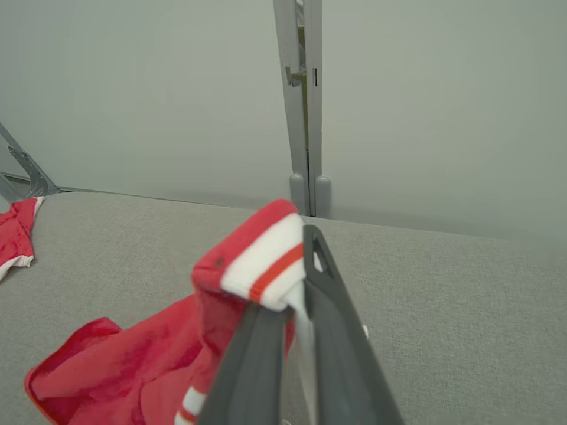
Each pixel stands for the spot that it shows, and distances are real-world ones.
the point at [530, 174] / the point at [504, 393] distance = 19.0 inches.
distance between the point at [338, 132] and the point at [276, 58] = 7.7 inches.
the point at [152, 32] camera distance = 22.7 inches.
